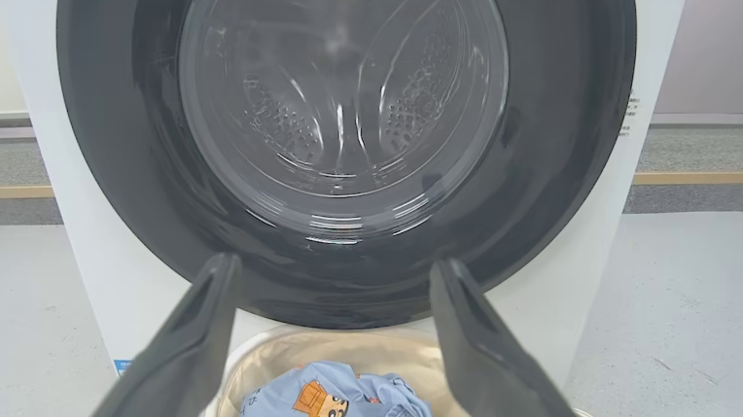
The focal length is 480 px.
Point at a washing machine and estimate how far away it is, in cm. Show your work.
Pixel: (341, 61)
Edges: (36, 133), (645, 133)
Apparent size = 645 - 36 = 609 px
Real size ≈ 58.8 cm
Distance from the camera = focal length * real size / apparent size = 480 * 58.8 / 609 = 46.3 cm
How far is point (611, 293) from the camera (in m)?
0.95
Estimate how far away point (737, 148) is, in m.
1.37
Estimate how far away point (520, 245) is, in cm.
47.3
